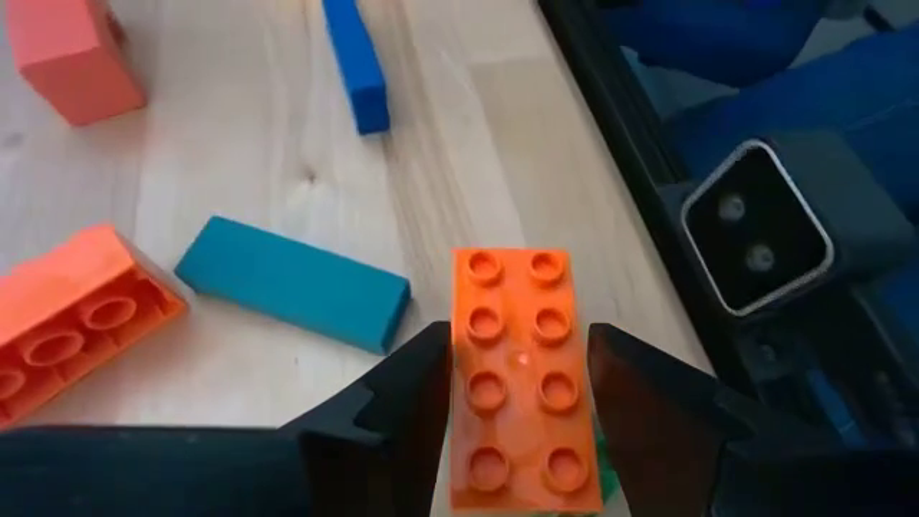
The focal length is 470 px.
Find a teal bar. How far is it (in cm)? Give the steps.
Position in the image: (292, 282)
Edge pixels: (190, 246), (399, 318)
Span in the image = sqrt((399 - 190)^2 + (318 - 246)^2) = 221 px
Actual span ≈ 7.3 cm
Depth = focal length * actual span / span in the image = 470 * 7.3 / 221 = 15.5 cm
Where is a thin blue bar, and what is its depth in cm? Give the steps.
Position in the image: (353, 65)
Edge pixels: (340, 70), (377, 59)
Span in the image = sqrt((377 - 340)^2 + (70 - 59)^2) = 39 px
Actual span ≈ 1.5 cm
Depth = focal length * actual span / span in the image = 470 * 1.5 / 39 = 18.1 cm
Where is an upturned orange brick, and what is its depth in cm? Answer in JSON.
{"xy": [72, 319], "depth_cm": 12.7}
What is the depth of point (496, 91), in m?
0.214
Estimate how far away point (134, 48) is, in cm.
21.4
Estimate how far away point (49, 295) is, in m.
0.123
